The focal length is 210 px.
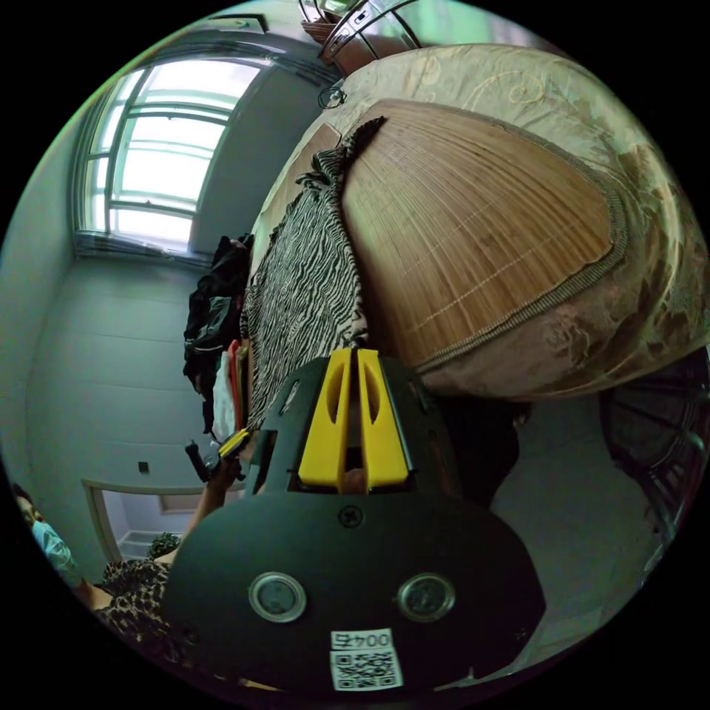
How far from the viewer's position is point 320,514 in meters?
0.046

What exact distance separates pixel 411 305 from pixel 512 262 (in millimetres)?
118

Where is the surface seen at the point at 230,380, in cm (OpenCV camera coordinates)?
(-57.0, 8.2, 82.7)

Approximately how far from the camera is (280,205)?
0.796 metres

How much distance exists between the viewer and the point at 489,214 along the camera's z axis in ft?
0.497

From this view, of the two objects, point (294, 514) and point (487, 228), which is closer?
point (294, 514)

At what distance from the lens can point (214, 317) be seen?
1.091 metres

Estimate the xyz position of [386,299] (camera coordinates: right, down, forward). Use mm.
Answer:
(38, -81, 260)

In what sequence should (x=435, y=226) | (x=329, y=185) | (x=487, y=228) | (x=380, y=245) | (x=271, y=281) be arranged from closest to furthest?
(x=487, y=228) < (x=435, y=226) < (x=380, y=245) < (x=329, y=185) < (x=271, y=281)

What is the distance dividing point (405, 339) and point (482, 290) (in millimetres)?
100

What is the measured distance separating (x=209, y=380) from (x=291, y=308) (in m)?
1.232

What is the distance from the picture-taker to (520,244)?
133 mm

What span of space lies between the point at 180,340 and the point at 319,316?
261.4 cm

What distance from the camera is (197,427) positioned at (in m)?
1.830

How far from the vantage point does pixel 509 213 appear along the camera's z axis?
135 mm

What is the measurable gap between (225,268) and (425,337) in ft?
4.689

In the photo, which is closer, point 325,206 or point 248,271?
point 325,206

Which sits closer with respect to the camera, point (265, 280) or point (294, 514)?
point (294, 514)

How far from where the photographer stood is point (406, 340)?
23.2 cm

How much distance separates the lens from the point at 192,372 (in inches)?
51.64

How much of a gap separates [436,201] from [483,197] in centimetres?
6.4

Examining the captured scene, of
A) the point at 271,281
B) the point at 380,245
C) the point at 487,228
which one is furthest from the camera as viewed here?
the point at 271,281

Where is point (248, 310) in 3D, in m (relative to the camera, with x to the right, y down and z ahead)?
(-0.428, -0.203, 0.733)
